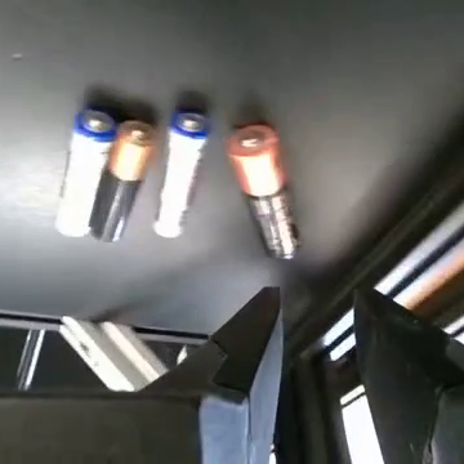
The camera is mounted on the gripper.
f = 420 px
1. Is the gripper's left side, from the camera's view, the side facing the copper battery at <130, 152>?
Yes.
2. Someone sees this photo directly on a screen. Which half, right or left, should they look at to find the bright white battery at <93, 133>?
Left.
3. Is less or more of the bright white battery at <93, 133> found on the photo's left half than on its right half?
More.
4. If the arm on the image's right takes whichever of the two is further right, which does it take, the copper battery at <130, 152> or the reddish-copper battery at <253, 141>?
The reddish-copper battery.
